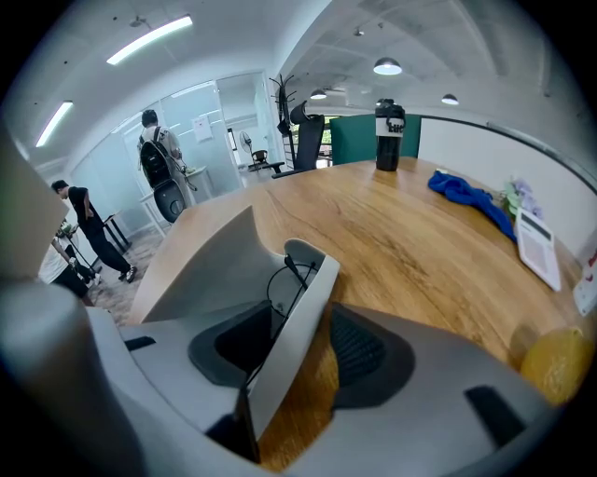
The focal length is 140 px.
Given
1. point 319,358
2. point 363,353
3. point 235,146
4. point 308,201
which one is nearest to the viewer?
point 363,353

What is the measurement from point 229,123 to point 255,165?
4.716 feet

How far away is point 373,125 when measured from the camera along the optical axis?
61.8 cm

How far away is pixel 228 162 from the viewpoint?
237.0 centimetres

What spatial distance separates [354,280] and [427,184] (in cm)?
35.3

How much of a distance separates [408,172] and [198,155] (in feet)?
10.193

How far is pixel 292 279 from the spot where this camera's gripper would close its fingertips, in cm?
2.9

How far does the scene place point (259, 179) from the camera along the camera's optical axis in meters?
3.474

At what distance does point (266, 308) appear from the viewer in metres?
0.085

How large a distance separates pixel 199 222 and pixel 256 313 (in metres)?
0.284

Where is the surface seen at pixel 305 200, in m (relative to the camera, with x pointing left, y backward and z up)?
(-0.010, -0.266, 0.067)

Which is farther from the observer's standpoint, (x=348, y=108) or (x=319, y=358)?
(x=348, y=108)

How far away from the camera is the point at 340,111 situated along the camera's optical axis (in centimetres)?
384.7

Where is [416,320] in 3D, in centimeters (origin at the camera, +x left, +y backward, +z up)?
(-9.3, -8.2, -6.8)

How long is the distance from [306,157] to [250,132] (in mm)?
3484

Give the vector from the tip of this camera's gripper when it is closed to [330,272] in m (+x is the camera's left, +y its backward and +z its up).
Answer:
(-0.033, -0.010, 0.021)

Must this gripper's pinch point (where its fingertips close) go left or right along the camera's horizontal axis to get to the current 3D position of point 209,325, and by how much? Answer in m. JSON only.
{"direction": "left", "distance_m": 0.038}

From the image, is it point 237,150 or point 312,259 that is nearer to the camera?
point 312,259

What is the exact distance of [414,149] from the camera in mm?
503

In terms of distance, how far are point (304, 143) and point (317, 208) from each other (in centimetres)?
115.0

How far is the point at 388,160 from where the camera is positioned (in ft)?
1.119

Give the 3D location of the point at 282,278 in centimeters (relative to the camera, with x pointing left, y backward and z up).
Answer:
(1.8, -13.7, -4.3)

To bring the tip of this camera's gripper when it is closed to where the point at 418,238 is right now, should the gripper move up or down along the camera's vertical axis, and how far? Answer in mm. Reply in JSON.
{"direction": "up", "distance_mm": 49}

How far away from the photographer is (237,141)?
337.2cm

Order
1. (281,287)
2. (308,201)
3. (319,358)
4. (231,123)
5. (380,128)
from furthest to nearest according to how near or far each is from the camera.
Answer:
(231,123), (380,128), (308,201), (281,287), (319,358)

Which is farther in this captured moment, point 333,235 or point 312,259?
point 333,235

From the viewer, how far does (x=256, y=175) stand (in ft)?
12.374
